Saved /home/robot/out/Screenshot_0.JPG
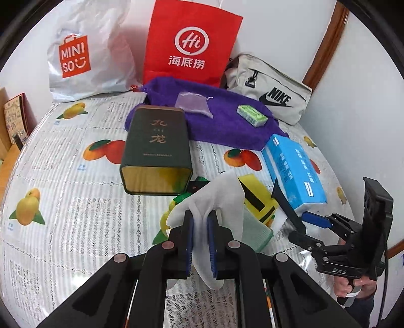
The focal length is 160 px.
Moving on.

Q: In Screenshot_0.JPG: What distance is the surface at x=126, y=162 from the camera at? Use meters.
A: 0.15 m.
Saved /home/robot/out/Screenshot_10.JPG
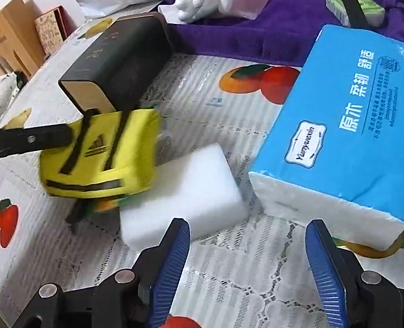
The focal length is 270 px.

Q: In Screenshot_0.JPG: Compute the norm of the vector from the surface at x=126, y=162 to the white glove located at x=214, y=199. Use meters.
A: 0.10 m.
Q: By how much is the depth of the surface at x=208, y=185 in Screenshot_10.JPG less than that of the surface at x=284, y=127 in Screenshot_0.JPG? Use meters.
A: 0.29 m.
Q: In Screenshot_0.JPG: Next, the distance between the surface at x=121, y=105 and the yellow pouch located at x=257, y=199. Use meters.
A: 0.33 m.
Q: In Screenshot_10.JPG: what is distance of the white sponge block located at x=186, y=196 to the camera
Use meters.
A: 0.17 m.
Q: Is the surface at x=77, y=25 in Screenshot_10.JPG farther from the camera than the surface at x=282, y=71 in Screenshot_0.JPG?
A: Yes.
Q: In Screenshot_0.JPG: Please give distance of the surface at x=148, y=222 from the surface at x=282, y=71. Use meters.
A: 0.57 m.
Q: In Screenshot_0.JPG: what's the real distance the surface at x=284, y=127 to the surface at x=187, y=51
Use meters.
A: 0.39 m.
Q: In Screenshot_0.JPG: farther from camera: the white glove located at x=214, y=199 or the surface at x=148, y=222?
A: The surface at x=148, y=222.
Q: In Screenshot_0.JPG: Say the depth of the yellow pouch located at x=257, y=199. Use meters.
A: 0.18 m.
